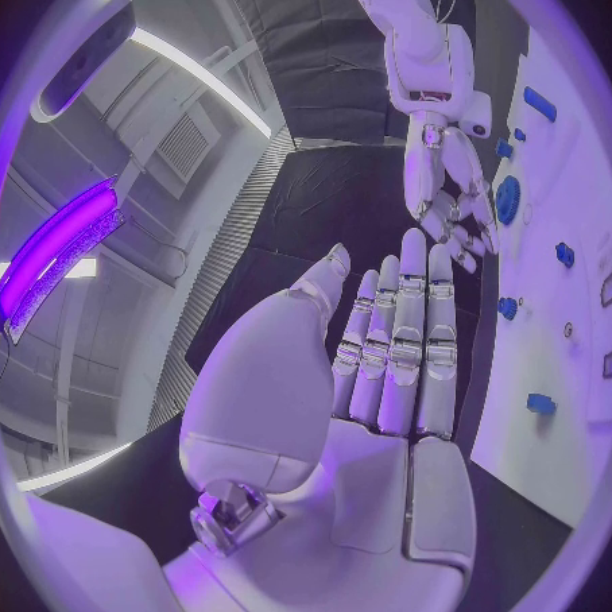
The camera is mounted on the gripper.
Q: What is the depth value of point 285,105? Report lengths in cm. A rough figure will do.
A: 105
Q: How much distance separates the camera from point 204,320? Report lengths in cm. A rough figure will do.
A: 107
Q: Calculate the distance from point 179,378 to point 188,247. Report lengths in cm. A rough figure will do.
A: 101
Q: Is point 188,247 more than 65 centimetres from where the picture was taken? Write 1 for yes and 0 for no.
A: 1
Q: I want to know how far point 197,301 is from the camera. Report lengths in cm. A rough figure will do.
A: 125
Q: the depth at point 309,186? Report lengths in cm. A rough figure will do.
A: 108
